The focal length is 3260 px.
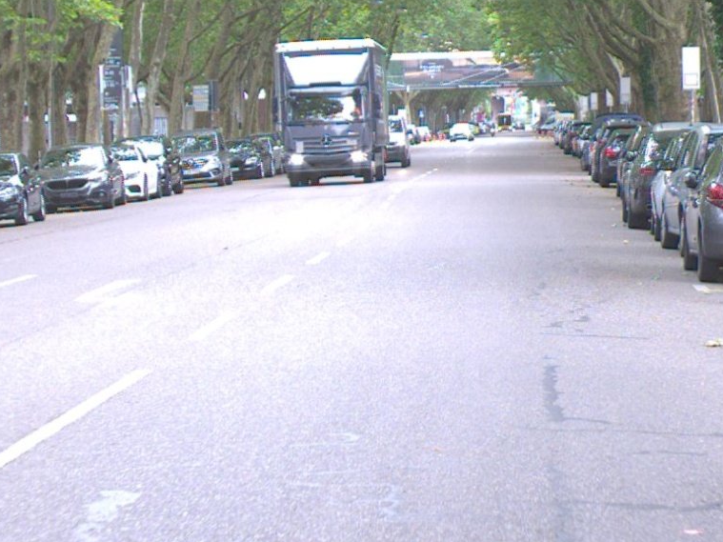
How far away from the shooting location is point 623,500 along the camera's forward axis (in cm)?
1365

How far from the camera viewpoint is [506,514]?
13.2 metres

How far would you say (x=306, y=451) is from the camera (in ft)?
52.3

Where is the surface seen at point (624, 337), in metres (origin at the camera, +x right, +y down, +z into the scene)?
(1.93, 0.49, 23.94)

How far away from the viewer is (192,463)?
50.6 feet

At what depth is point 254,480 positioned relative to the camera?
14.5m

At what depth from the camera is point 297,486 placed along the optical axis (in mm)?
14393

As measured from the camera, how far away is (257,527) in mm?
12837

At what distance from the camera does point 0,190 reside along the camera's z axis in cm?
5672

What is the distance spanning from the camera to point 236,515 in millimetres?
13170
